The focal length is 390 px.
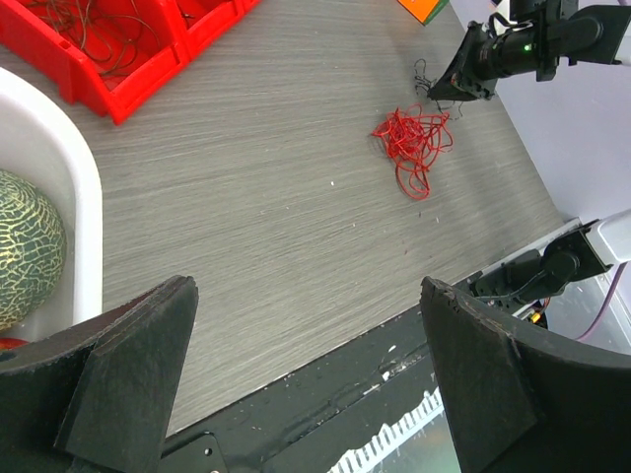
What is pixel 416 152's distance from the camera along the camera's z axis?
1.944 ft

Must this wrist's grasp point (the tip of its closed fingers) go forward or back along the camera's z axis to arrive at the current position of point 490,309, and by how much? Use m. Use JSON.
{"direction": "back", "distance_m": 0.043}

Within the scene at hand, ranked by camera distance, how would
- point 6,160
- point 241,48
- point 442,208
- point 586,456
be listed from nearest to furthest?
point 586,456, point 6,160, point 241,48, point 442,208

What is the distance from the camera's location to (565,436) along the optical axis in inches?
2.62

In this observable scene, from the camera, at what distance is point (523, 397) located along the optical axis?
7.8cm

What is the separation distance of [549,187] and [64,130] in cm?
87.1

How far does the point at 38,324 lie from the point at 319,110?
16.17 inches

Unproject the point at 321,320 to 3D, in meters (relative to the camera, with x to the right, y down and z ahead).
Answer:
(0.006, 0.093, 0.437)

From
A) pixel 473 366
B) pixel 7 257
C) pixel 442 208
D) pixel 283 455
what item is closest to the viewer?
pixel 473 366

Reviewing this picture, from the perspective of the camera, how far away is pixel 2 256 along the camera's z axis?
0.224 meters

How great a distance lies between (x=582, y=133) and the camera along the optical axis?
2.438 feet

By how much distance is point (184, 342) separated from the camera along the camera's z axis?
0.137 meters

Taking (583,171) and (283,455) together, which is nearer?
(283,455)

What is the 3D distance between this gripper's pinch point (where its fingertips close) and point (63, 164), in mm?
184

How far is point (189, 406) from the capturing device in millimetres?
345

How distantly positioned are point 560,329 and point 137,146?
0.696 metres

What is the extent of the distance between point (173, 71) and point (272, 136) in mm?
134

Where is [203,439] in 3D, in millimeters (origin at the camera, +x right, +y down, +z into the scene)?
(-100, 178, 340)

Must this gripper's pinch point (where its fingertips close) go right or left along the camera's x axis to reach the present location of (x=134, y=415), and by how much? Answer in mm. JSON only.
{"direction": "left", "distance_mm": 43}

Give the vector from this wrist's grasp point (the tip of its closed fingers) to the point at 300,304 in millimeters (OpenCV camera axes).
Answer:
(-15, 55, 281)

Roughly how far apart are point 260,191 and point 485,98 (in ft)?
1.310

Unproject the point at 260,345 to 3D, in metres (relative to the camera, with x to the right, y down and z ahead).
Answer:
(-0.057, 0.109, 0.395)

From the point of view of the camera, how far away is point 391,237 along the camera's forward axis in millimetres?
529

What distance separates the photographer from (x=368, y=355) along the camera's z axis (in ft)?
1.481

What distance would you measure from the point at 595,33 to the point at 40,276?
56.8 centimetres

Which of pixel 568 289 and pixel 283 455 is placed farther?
pixel 568 289

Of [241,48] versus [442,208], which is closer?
[241,48]
